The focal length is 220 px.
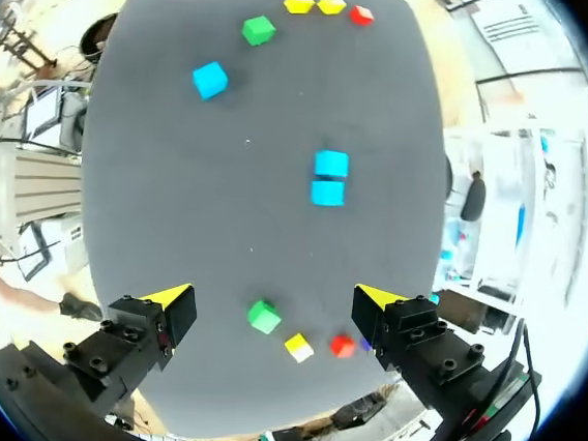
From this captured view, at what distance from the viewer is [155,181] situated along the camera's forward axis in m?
0.21

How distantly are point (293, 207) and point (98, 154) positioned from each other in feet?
0.87

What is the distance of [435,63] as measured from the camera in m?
1.37

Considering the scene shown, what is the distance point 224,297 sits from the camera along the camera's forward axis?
0.27 m

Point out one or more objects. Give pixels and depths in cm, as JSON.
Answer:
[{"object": "yellow cube", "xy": [298, 346], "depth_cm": 29.9}]

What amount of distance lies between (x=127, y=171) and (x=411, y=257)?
1.603 ft

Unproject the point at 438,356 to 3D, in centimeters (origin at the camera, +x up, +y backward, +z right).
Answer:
(-4.2, -4.6, 4.5)

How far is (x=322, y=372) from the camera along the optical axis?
35.7 centimetres

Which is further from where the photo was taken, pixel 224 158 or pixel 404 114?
pixel 404 114

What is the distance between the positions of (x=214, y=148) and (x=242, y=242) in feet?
0.39

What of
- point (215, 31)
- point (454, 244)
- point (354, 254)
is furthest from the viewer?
point (454, 244)

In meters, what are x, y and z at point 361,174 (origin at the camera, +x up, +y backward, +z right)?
(0.068, -0.314, 0.102)

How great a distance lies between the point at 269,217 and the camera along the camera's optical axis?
271mm

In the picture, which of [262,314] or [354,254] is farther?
[354,254]

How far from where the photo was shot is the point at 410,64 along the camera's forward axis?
327mm

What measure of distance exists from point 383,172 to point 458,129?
1.43 m

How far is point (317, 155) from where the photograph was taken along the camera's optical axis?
282 mm

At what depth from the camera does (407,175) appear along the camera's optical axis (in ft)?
1.16
